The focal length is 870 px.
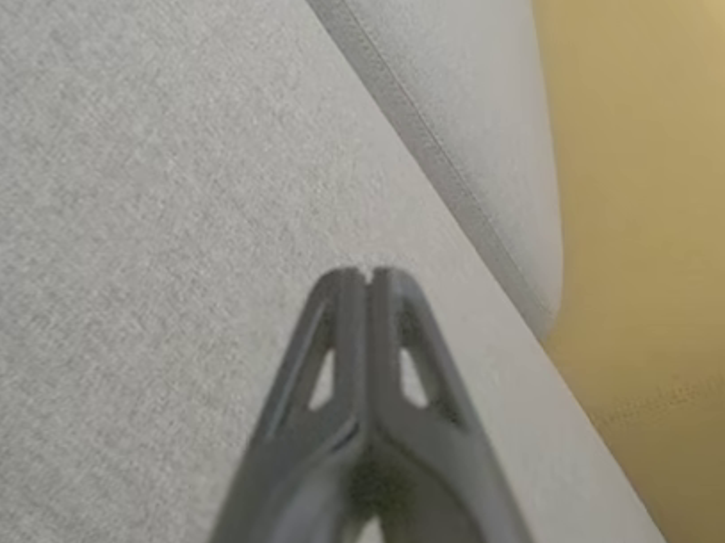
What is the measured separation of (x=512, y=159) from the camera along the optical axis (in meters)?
0.77

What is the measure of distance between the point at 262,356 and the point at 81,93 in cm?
9.3

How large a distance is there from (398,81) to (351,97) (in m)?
0.22

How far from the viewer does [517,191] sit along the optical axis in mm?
774

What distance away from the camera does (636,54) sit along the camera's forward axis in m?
1.19

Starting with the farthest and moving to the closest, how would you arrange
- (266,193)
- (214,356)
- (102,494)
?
(266,193), (214,356), (102,494)

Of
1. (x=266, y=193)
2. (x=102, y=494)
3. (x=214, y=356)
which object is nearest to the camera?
(x=102, y=494)

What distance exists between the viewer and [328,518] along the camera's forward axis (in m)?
0.07

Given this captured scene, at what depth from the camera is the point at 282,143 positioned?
0.33 metres

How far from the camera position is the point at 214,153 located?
0.28 m

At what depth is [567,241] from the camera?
3.201ft

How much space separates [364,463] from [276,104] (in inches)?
10.82

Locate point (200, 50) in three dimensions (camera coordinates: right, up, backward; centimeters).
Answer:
(-5.6, 7.7, -29.8)

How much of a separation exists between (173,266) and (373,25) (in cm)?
43.3

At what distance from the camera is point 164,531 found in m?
0.21

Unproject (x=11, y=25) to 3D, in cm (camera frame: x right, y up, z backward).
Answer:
(-9.0, 6.4, -22.0)

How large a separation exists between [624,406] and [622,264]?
163 millimetres

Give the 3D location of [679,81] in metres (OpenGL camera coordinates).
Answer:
(0.403, 0.243, -1.094)

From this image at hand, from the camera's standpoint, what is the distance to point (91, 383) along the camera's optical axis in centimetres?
20.4

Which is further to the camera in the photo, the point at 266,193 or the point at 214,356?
the point at 266,193

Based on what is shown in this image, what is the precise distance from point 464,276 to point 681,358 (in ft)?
1.36

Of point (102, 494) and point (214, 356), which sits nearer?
point (102, 494)
